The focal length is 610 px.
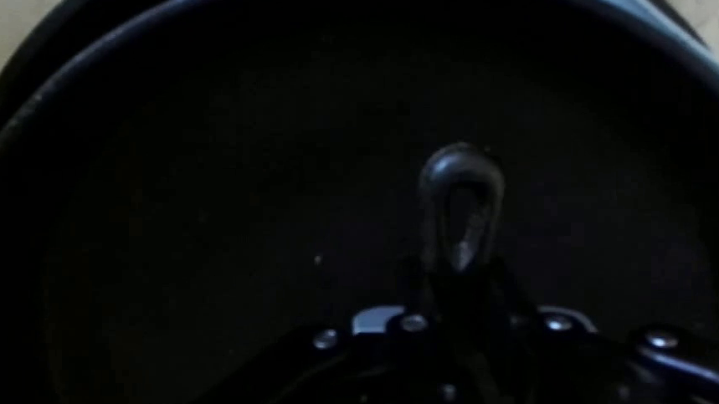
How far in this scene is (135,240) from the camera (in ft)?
0.62

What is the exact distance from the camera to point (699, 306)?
8.12 inches

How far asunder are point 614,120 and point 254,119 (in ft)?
0.35

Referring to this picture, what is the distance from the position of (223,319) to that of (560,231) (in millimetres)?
114

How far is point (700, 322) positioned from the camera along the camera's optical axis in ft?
0.68

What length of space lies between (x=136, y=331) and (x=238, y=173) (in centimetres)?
6.6

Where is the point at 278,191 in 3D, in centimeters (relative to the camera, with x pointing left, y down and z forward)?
(2.5, -0.3, 19.1)

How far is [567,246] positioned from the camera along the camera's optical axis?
0.665ft

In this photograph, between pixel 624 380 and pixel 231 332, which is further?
pixel 231 332

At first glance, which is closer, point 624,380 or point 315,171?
point 624,380

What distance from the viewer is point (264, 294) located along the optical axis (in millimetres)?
202

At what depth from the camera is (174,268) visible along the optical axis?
19.6 cm

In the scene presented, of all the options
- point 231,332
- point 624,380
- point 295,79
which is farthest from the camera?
point 231,332

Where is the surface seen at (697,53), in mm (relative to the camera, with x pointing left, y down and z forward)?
(-89, -39, 168)

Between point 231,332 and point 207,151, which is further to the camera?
point 231,332

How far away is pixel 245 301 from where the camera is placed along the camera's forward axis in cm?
20.2

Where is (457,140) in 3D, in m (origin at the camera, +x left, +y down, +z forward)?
(-0.030, -0.019, 0.190)

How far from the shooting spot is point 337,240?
0.20 meters

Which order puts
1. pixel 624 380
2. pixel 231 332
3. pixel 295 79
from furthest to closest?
pixel 231 332 > pixel 295 79 > pixel 624 380

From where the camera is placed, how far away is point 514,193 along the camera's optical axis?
0.20 meters

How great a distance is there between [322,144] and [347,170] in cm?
1.1

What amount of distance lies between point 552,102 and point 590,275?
2.41 inches

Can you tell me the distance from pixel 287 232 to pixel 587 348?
4.11 inches
